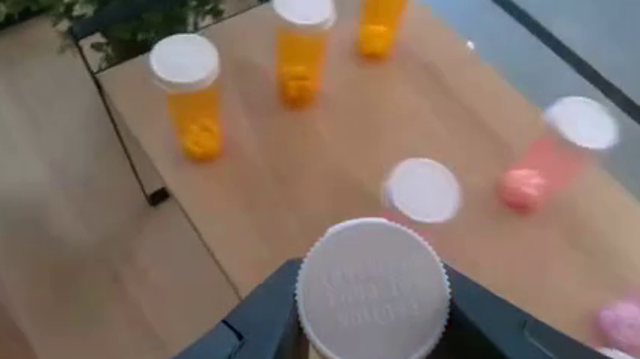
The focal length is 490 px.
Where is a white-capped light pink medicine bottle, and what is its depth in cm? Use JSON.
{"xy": [373, 296], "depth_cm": 8.1}
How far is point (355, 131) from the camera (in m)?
0.259
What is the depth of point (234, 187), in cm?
23.8
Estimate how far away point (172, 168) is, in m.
0.240
